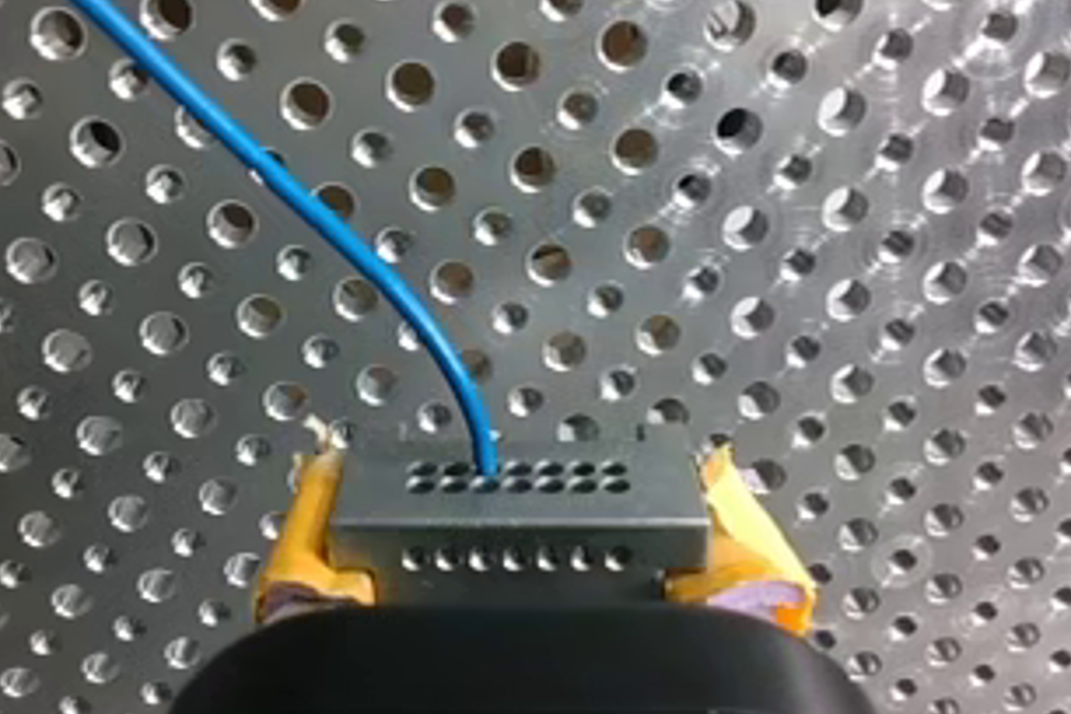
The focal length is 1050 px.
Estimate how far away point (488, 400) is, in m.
0.228
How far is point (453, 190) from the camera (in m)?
0.211
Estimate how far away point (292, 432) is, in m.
0.229
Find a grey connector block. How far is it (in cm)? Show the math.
Pixel: (565, 533)
Opposite edges: (329, 529), (704, 514)
Size in pixels = √((704 - 329)² + (529 - 514)²) = 375 px
True size ≈ 4.3 cm
Depth = focal length · true size / size in pixels = 1050 · 4.3 / 375 = 12.0 cm
